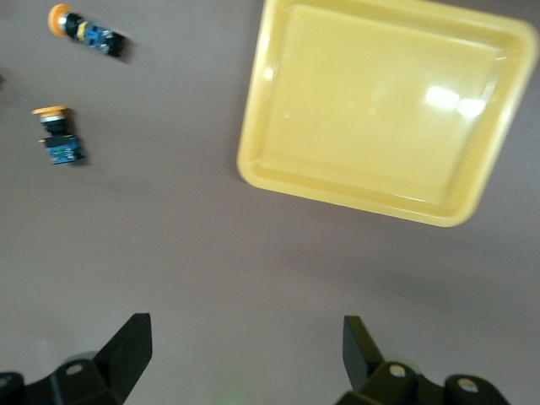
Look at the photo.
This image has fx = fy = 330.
Compared with the spot at pixel x=437, y=215, is the spot at pixel x=8, y=265 farther from the camera? Return a boolean.

True

Could you estimate how far the spot at pixel x=52, y=212 is from the camera? Give it in inches. Digits only.

20.4

Say whether the spot at pixel x=178, y=140 is located less than 9.7 inches from the camera that shot this. Return a boolean.

False

Work out how far the spot at pixel x=486, y=294 is from the camera's viewpoint. Give it in inches. Digits only.

20.2

What is the distance between the spot at pixel x=8, y=265 and the spot at pixel x=437, y=215, measured point to point? Give it in inches. Digits only.

27.4

What's the range from the camera to the spot at pixel x=343, y=243? Give it in inches. Digits only.

19.8

Depth to the spot at pixel x=142, y=209, please. Give it in inches. Digits only.

20.0

What distance separates the spot at pixel x=52, y=212 from the spot at pixel x=486, y=294? Give it in inches. Digits only.

27.7

